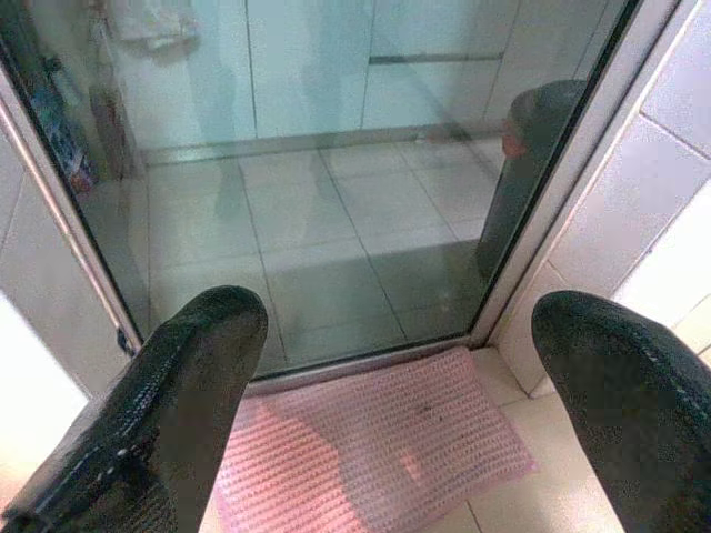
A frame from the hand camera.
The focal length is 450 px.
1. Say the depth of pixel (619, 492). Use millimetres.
75 mm.
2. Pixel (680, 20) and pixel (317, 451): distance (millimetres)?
777 mm.
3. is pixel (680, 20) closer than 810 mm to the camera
Yep.
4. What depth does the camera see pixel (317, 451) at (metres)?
0.763 m.
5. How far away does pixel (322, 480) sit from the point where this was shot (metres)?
0.734 m.
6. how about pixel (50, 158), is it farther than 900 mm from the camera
Nope.
